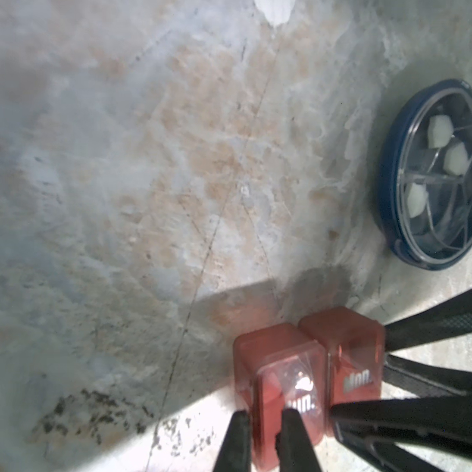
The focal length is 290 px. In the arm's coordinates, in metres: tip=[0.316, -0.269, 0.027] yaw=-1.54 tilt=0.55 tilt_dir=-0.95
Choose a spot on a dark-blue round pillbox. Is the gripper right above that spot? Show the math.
Dark-blue round pillbox: pixel (436, 179)
Spot straight below the gripper: (262, 416)
Offset right in the image ≈ 0.092 m
Offset up in the image ≈ 0.073 m
Image right, in the arm's axes = (cos(yaw), sin(yaw)) = (cos(-1.54), sin(-1.54)) = (0.031, -1.000)
Image up, in the arm's axes = (-sin(yaw), cos(yaw)) = (1.000, 0.031)
Move = offset right × image right + offset up × image up = 0.092 × (0.031, -1.000) + 0.073 × (1.000, 0.031) = (0.076, -0.090) m
Goal = tip + move = (0.316, -0.269) + (0.076, -0.090) = (0.392, -0.359) m
Length of the move = √(0.076² + (-0.090)²) = 0.118 m
Lined up (within 0.02 m)? 0.118 ≥ 0.02, so no
